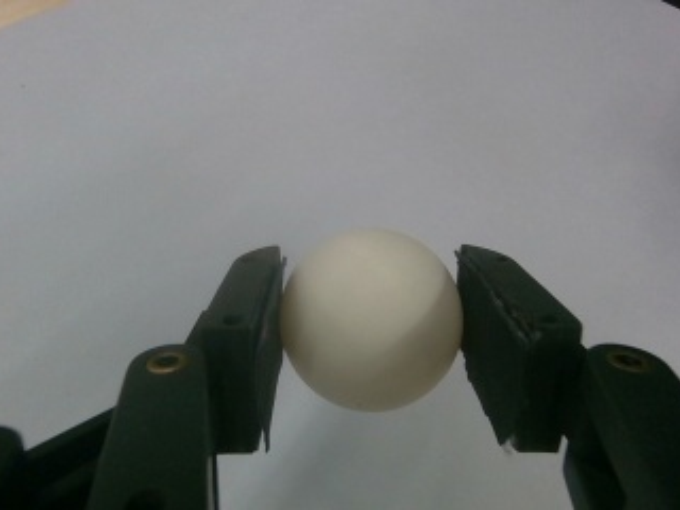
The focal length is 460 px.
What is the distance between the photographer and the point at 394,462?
6.82 inches

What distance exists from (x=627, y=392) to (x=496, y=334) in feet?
0.07

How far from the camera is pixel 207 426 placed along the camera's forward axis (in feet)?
0.19

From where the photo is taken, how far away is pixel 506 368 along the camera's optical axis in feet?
0.25

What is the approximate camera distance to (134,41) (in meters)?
0.27

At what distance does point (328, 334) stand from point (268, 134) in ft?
0.60

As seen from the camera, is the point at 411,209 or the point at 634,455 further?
the point at 411,209

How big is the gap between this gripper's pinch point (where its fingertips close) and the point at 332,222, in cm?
11.3

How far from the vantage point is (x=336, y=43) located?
0.970ft

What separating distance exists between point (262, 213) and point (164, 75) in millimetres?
108

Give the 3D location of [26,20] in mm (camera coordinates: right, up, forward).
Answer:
(-182, 137, 260)

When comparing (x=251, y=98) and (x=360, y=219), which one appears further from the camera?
(x=251, y=98)

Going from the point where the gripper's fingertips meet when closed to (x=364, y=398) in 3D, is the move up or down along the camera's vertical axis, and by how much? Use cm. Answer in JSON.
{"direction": "down", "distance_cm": 1.9}

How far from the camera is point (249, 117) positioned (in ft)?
0.82

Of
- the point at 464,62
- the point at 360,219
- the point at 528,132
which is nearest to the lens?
the point at 360,219

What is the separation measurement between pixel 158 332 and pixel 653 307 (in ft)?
0.76

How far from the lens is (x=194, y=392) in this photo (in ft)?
0.20

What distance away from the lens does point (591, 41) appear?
0.34 meters

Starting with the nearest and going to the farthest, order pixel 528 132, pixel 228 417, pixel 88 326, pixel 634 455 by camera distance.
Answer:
1. pixel 634 455
2. pixel 228 417
3. pixel 88 326
4. pixel 528 132

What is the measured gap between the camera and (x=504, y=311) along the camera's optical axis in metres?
0.08

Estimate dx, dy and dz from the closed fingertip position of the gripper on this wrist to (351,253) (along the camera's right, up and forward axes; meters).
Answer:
(-0.004, 0.008, -0.030)

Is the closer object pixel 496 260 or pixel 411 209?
pixel 496 260

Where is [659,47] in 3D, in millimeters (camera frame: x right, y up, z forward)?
(240, 156, 353)

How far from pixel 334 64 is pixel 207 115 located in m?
0.09

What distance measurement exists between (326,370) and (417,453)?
0.11 meters

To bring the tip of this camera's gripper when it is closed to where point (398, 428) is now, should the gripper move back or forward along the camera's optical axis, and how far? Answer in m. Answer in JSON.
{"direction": "forward", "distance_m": 0.066}

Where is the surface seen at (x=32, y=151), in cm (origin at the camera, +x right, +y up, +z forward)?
(-14.8, 5.0, 21.6)
